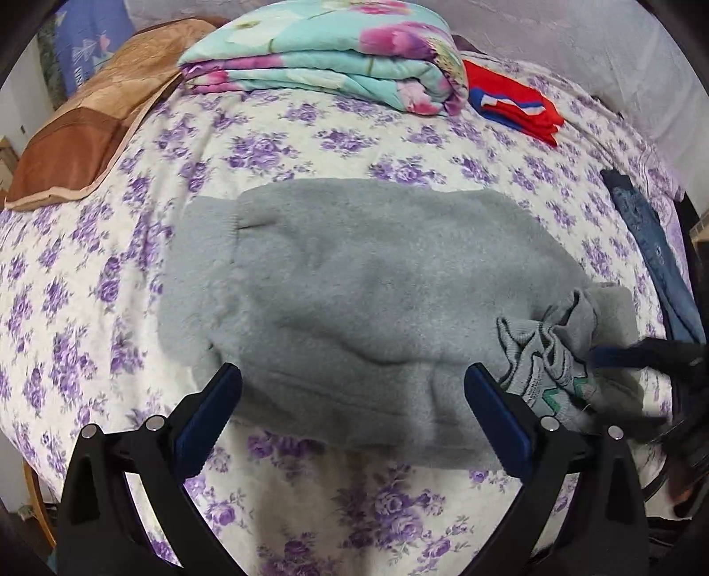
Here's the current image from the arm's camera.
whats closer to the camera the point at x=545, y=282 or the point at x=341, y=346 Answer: The point at x=341, y=346
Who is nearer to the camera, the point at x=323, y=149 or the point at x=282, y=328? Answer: The point at x=282, y=328
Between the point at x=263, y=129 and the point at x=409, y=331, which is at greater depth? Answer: The point at x=263, y=129
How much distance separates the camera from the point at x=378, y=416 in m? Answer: 0.145 m
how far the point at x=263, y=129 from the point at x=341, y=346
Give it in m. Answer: 0.269 m
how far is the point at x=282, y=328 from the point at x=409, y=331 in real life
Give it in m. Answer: 0.074 m
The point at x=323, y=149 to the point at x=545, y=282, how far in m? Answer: 0.257 m
